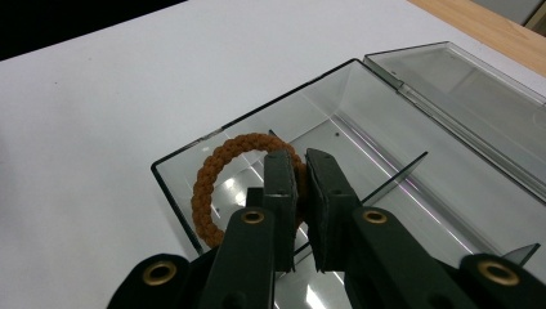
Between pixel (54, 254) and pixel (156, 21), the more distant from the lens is pixel (156, 21).
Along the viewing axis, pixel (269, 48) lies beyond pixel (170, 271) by 17.7 cm.
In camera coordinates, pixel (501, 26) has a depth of 28.9 cm.
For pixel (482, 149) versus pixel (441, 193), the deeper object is pixel (441, 193).
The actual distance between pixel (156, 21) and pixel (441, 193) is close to 26.4 cm.
